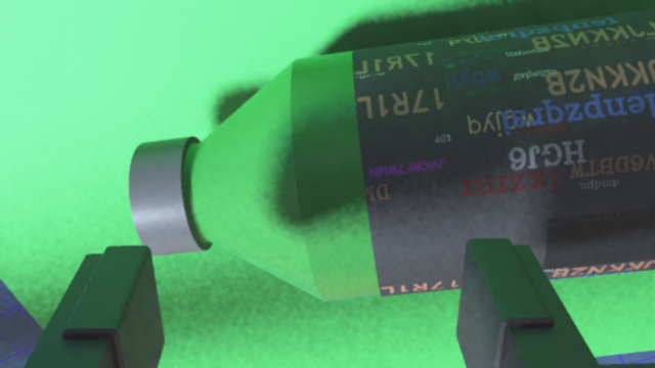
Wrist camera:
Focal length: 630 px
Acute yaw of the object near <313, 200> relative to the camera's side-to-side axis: 9°
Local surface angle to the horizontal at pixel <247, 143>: 70°
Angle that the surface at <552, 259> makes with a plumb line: 81°
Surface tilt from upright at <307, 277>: 57°
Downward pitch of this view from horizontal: 49°
